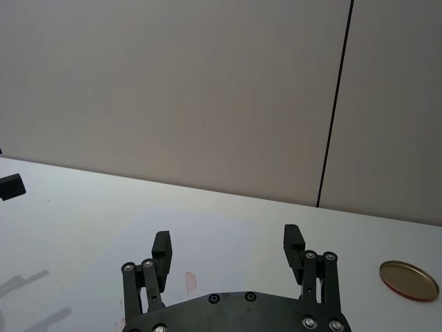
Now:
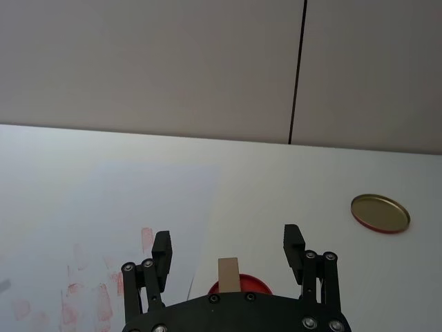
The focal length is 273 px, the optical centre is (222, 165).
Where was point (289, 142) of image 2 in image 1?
[317, 206]
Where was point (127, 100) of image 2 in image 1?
[174, 155]
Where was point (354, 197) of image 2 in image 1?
[382, 262]
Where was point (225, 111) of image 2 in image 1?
[261, 172]
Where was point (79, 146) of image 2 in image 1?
[129, 192]
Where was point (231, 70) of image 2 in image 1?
[269, 138]
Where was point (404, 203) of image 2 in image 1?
[431, 273]
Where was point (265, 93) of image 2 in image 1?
[298, 160]
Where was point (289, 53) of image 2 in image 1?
[321, 128]
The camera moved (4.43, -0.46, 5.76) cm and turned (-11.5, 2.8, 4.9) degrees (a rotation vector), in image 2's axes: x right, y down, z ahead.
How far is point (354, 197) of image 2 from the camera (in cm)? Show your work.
In image 1: (382, 262)
Lens distortion: small
With the camera's turn undone = (382, 262) rotated by (11.5, -2.8, -4.9) degrees = (363, 190)
Disparity in x = 363 - 354 = 9 px, too small to triangulate
Estimated depth ≈ 41.3 cm
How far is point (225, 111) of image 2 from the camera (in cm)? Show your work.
In image 1: (261, 172)
Lens distortion: small
With the camera's turn undone = (261, 172) rotated by (11.5, -2.8, -4.9) degrees = (246, 114)
Disparity in x = 246 - 225 = 21 px
Pixels from centre = 246 - 222 = 24 px
Depth = (focal length * move right - pixels from centre * move ahead) / disparity = (273 * 4.43 - 24 * 5.76) / 21 = (1209.39 - 138.24) / 21 = 1071.15 / 21 = 51.0 cm
